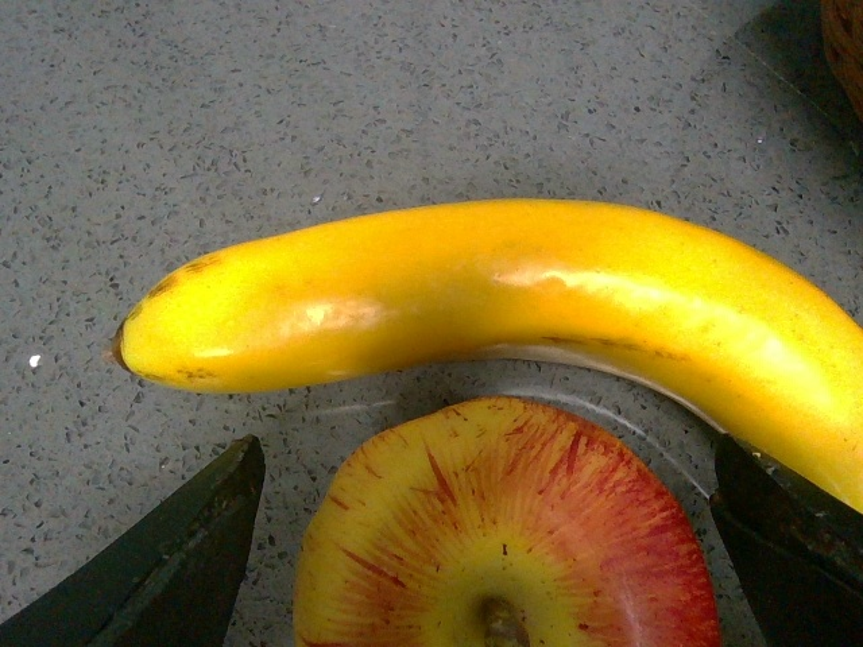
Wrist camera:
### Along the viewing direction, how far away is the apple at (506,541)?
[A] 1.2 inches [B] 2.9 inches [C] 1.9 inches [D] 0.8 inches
B

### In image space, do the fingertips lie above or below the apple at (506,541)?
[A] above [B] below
A

